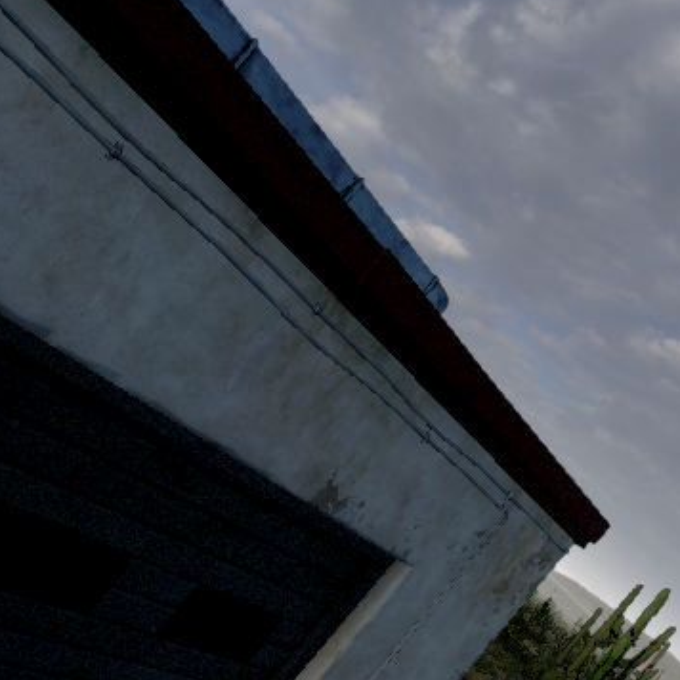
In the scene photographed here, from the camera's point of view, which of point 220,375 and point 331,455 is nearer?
point 220,375

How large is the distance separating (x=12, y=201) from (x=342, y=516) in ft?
6.73

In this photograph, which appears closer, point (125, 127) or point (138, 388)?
point (125, 127)

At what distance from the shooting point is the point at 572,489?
396 cm

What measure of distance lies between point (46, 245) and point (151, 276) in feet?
1.13

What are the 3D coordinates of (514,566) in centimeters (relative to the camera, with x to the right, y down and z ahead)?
(119, 155, 412)

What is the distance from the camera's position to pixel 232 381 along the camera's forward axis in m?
2.43

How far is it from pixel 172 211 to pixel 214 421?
0.85 metres

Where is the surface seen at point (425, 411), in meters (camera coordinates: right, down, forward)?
(0.42, 0.37, 3.08)

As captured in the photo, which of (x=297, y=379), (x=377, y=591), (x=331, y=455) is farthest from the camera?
(x=377, y=591)

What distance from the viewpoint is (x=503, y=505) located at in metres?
3.77

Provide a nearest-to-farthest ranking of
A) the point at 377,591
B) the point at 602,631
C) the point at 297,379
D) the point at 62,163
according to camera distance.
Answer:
the point at 62,163 → the point at 297,379 → the point at 377,591 → the point at 602,631

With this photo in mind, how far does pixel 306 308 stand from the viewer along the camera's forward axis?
2488mm

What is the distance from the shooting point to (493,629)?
431 cm

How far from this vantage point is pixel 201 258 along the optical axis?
2181mm

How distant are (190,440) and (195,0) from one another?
6.89 feet

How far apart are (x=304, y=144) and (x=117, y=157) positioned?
1.83 meters

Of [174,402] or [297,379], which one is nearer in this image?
[174,402]

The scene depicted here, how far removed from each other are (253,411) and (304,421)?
27cm

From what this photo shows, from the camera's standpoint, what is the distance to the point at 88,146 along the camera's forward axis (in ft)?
6.13

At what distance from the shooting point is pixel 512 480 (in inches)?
146

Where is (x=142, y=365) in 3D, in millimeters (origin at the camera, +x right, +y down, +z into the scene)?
(-723, 98, 2204)

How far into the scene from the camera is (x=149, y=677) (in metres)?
3.00
